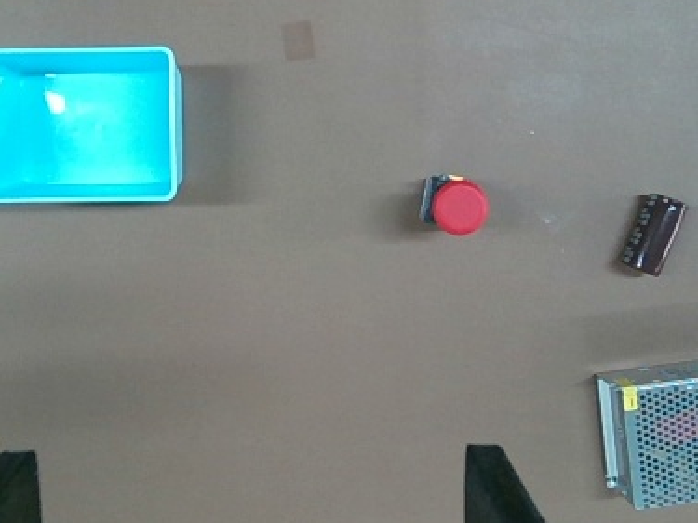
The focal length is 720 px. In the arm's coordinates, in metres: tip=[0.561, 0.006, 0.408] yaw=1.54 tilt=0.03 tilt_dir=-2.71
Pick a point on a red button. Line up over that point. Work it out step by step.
Red button: pixel (458, 203)
Spot straight below the gripper: (296, 236)
Error right in the picture ≈ 0.116 m
Error up in the picture ≈ 0.031 m
Picture right, in the arm's axes = (cos(yaw), sin(yaw)) = (cos(1.54), sin(1.54)) = (0.031, 1.000)
Picture up, in the arm's axes = (-sin(yaw), cos(yaw)) = (-1.000, 0.031)
Move = error right × picture right + error up × picture up = 0.116 × (0.031, 1.000) + 0.031 × (-1.000, 0.031) = (-0.027, 0.117) m
Goal = tip + move = (0.561, 0.006) + (-0.027, 0.117) = (0.534, 0.123) m
Distance to move = √((-0.027)² + 0.117²) = 0.120 m
Lined up already (within 0.02 m)? 0.120 ≥ 0.02, so no
